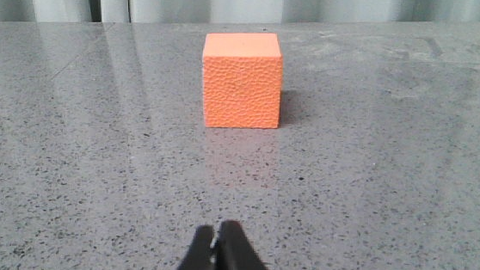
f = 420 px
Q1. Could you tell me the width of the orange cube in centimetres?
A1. about 6.0 cm

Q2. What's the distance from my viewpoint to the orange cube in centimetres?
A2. about 31.9 cm

